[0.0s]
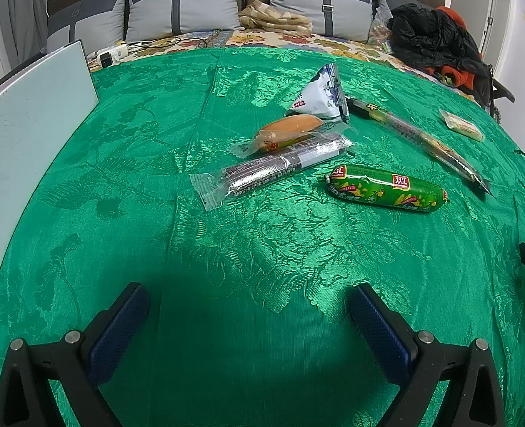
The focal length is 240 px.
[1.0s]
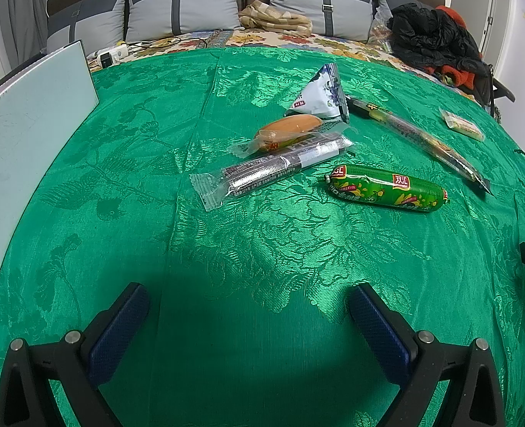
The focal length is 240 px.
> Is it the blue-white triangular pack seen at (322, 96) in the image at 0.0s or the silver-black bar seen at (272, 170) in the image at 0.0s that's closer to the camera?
the silver-black bar
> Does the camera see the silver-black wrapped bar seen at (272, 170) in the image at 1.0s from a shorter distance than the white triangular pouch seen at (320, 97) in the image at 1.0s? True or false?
true
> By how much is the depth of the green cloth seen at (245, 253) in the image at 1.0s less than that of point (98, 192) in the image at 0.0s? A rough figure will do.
2 cm
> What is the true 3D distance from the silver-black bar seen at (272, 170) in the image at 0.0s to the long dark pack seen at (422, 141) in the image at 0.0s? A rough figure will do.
17 cm
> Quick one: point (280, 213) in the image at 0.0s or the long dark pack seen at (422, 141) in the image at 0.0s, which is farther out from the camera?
the long dark pack seen at (422, 141) in the image at 0.0s
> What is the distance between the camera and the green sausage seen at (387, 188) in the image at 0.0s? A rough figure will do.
13 cm
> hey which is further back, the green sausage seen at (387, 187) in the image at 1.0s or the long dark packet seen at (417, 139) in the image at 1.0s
the long dark packet
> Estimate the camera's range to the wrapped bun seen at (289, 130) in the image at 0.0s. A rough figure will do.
16 cm
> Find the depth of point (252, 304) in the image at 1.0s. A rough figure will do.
11 cm
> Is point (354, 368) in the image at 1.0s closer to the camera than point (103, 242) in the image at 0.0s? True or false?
true
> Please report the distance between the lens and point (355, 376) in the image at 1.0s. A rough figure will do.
9 cm
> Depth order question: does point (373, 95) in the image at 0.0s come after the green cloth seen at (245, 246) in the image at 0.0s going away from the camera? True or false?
true
